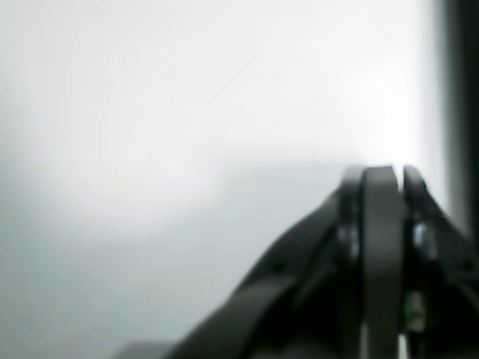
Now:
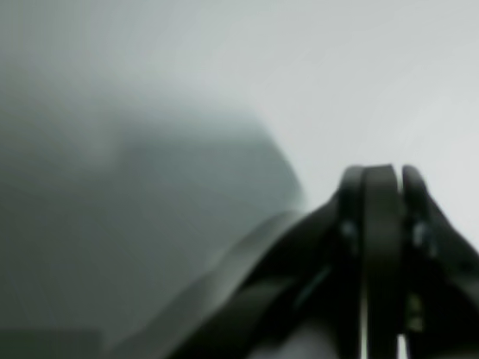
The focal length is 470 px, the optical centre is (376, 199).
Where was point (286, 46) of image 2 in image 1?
out of view
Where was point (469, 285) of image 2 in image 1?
on the gripper
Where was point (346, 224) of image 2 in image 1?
on the gripper
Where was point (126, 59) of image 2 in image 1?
out of view
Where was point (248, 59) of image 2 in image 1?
out of view
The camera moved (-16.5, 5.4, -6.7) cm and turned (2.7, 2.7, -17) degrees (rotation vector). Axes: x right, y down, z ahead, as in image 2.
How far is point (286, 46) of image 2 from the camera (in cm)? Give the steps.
Match in image 1: out of view, so can't triangulate
Depth by eye ≈ 15.9 cm
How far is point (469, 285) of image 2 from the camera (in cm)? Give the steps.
Match in image 1: it moves with the camera, so can't triangulate
Depth by eye ≈ 7.9 cm
